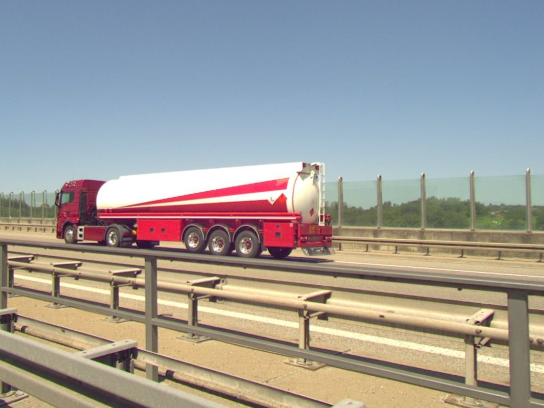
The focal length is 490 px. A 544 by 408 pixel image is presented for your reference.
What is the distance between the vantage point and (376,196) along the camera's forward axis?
1731cm

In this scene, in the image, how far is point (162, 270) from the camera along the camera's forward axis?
13.4 meters

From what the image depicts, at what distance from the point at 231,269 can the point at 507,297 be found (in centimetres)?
720

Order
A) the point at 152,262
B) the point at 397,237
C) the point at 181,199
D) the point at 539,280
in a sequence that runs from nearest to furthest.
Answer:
the point at 539,280
the point at 152,262
the point at 181,199
the point at 397,237

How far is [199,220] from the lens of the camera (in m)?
19.3

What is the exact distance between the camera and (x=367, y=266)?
58.0 ft

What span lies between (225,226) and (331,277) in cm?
645

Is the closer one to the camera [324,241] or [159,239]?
[324,241]

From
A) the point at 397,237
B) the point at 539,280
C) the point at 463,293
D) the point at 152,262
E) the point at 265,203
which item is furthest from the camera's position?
the point at 397,237

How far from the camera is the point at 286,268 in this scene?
51.5ft

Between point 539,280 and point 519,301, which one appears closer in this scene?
point 519,301

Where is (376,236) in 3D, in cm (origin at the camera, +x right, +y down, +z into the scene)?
(346, 104, 1726)

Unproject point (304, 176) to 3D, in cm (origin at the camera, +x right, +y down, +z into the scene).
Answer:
(105, -90, 1703)

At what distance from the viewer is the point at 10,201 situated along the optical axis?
4389 cm

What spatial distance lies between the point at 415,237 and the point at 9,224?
34.7 meters

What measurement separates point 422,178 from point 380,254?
7171 millimetres

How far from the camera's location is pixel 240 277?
12282 millimetres

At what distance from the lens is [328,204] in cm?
1635

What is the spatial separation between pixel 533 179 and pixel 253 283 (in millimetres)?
14658

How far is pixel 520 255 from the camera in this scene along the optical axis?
69.4ft

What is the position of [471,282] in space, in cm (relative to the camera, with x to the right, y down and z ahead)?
(487, 189, 1309)

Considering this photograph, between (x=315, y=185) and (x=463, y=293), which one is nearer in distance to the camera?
(x=463, y=293)

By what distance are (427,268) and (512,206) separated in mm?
6102
